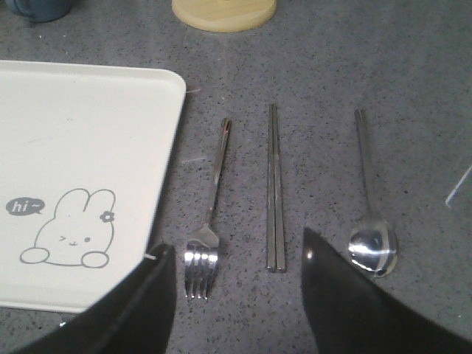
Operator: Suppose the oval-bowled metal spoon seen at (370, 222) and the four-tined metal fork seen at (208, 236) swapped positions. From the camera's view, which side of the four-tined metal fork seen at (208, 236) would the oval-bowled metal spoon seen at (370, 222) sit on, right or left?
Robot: left
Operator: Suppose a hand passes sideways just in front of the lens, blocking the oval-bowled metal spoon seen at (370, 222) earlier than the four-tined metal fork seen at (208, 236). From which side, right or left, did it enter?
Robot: right
